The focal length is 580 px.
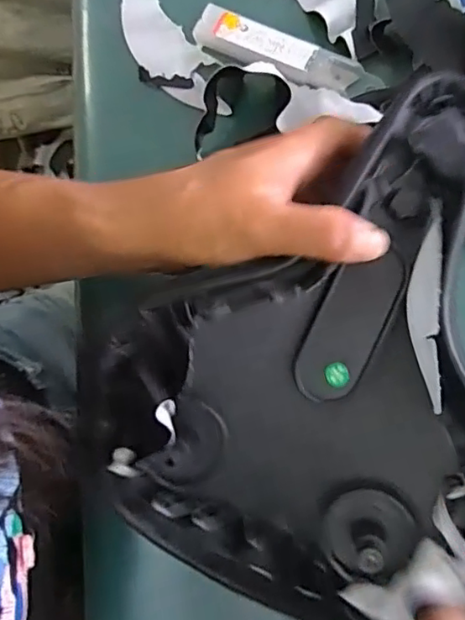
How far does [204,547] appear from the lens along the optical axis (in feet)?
0.95

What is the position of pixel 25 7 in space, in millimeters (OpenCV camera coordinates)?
(-301, -444, 844)

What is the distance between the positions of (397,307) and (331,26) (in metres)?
0.20

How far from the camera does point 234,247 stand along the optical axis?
0.24m

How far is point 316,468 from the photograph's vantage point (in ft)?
0.89

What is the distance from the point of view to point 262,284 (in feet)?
0.82

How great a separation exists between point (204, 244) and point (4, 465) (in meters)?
0.11

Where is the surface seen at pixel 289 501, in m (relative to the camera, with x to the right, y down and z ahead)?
(0.027, 0.086, 0.275)

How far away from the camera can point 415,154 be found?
0.824 ft

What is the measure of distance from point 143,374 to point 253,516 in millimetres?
86

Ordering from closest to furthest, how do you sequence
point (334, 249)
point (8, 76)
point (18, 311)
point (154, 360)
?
point (334, 249)
point (154, 360)
point (18, 311)
point (8, 76)

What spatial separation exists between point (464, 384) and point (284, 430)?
3.34 inches

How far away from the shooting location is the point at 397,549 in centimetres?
25.9

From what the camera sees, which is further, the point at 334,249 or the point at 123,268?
the point at 123,268

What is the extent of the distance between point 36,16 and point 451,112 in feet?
2.57

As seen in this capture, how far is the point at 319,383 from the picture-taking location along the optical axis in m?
0.26

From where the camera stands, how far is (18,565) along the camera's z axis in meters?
0.24

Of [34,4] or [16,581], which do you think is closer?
[16,581]

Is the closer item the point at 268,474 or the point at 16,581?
the point at 16,581

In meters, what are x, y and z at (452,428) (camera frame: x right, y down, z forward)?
(0.095, 0.050, 0.247)

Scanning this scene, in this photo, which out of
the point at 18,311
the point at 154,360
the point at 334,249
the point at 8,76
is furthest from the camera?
the point at 8,76

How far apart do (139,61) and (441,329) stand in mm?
264

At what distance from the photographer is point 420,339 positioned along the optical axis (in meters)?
0.24
